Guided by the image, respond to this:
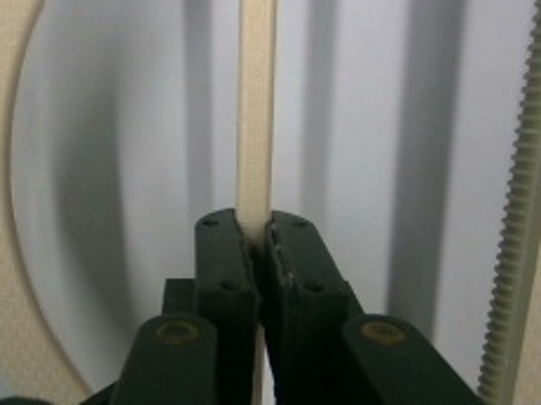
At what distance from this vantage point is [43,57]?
0.124 m

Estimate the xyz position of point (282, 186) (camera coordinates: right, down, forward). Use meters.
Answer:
(0.002, -0.004, 0.127)

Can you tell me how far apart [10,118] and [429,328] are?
0.108 metres

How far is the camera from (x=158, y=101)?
12.5 centimetres

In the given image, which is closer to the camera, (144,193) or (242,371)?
(242,371)

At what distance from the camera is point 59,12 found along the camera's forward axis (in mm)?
122

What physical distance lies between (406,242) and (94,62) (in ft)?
0.292

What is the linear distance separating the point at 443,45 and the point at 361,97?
21 millimetres

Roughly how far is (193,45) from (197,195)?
36mm

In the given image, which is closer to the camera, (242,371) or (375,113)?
(242,371)

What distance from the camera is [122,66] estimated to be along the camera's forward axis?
0.124 metres

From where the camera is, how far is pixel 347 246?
130 mm

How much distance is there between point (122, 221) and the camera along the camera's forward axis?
13.0cm

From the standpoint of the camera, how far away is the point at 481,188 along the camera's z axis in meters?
0.127

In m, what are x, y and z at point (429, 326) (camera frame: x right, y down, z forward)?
(0.039, 0.031, 0.133)

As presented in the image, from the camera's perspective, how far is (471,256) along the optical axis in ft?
0.424

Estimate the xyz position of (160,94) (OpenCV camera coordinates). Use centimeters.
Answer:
(-2.7, -2.7, 12.5)

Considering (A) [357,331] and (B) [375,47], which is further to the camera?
(B) [375,47]

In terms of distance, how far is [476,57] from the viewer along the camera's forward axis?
122 mm

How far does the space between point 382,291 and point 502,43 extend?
0.207ft

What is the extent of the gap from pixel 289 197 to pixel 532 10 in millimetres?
67
